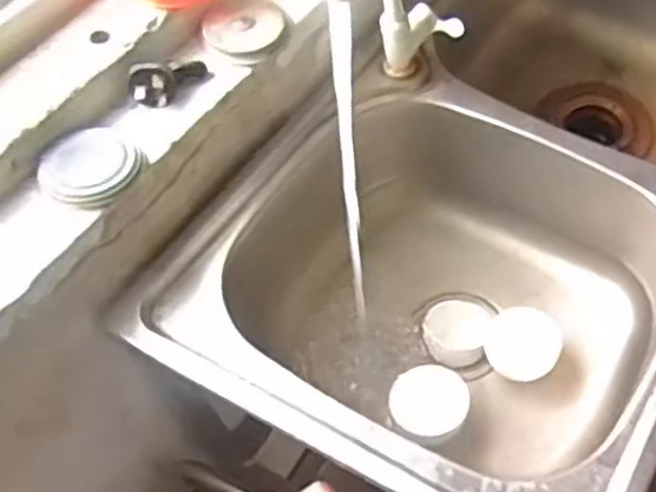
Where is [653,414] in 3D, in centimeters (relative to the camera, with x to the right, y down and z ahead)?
(26.8, 14.1, 58.5)

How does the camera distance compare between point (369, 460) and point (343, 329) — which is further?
point (343, 329)

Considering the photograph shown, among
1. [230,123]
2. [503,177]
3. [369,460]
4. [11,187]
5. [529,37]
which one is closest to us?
[369,460]

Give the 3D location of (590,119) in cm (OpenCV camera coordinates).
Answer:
(36.5, -17.8, 101.5)

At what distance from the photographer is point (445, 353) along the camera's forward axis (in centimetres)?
80.6

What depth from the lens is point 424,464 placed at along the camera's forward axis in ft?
2.00

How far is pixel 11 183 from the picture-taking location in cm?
70.1

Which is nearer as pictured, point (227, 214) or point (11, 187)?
point (11, 187)

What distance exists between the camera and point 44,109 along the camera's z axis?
0.72m

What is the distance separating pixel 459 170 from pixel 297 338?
261mm

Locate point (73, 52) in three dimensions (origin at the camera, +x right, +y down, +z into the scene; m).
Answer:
(-0.217, -0.172, 0.757)

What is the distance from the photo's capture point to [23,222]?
2.272ft

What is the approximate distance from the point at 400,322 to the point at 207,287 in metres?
0.21

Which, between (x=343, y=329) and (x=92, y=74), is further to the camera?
(x=343, y=329)

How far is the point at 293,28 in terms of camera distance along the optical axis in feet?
2.61

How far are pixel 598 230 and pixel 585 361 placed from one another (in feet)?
0.52

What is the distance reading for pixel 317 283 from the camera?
0.92 m

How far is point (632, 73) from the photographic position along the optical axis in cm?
102.4

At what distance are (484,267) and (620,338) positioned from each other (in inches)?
7.07

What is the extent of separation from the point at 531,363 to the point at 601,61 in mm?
513

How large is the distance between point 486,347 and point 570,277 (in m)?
0.13

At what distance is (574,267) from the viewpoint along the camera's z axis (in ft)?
2.71

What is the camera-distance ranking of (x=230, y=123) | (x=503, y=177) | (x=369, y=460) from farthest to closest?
(x=503, y=177) > (x=230, y=123) > (x=369, y=460)
